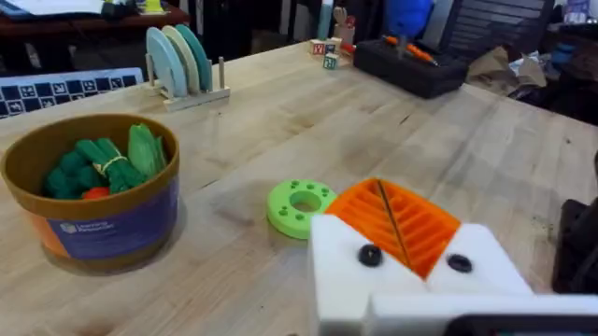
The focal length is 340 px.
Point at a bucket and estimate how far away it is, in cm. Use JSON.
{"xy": [103, 233], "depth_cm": 27.5}
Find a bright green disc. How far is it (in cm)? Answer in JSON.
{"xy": [300, 199], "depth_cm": 41.7}
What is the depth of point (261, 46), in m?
2.464
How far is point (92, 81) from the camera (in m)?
1.398
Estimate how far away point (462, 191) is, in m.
0.493
